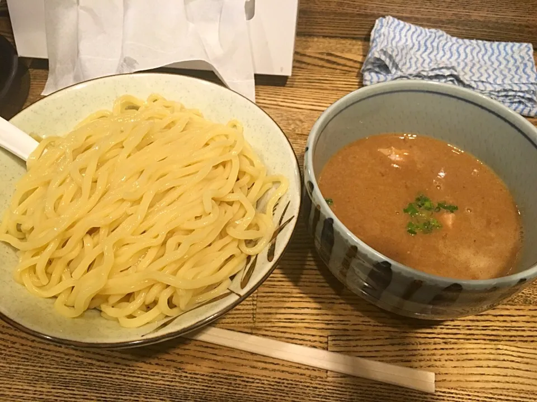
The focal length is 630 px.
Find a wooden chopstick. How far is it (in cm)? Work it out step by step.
Pixel: (320, 358)
Endpoints: (185, 335), (434, 383)
Size in the image = √((434 − 185)² + (383 − 335)²) = 254 px
Real size ≈ 16.5 cm
Depth = focal length × real size / size in the image = 630 × 16.5 / 254 = 40.9 cm
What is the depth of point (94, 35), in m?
0.548
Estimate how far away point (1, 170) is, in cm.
44.1
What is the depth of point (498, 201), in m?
0.433
